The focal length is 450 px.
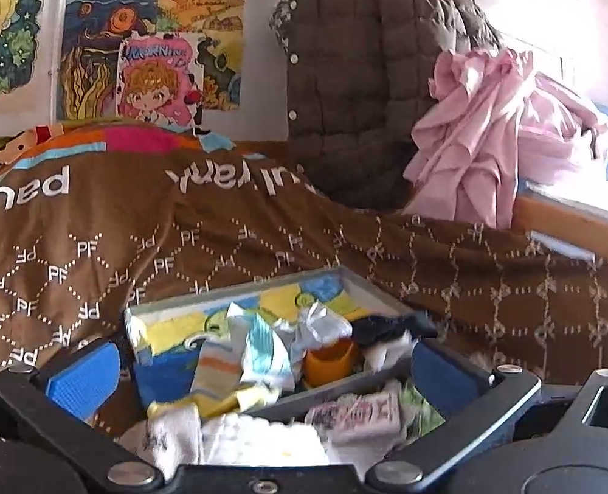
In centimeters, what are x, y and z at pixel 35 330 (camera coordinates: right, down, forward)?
(-33.1, 10.6, 48.8)

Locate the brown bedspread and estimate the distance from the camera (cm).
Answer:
(30,277), 56.2 cm

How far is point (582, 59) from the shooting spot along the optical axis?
6.739 ft

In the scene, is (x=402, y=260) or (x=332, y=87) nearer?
(x=402, y=260)

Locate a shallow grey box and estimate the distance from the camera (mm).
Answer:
(359, 284), 711 mm

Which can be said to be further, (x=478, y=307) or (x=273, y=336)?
(x=478, y=307)

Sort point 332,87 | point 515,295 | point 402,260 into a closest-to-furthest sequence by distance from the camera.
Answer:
1. point 515,295
2. point 402,260
3. point 332,87

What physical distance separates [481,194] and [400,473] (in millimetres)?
734

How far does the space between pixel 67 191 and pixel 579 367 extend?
820mm

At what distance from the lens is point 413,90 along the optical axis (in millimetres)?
887

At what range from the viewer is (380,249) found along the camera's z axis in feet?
2.556

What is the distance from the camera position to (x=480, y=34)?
39.99 inches

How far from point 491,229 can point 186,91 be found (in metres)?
0.910

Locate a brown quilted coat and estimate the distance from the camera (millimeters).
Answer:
(376, 70), 955 millimeters

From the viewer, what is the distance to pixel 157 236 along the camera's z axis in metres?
0.708

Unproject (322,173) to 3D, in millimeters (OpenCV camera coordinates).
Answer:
(43, -168, 1038)

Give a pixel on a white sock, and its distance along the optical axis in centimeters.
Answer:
(176, 429), 33.6 centimeters

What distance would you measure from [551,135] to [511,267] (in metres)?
0.293

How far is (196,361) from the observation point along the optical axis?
54.4cm

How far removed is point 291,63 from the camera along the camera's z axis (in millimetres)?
1057

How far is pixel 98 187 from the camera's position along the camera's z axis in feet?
2.411
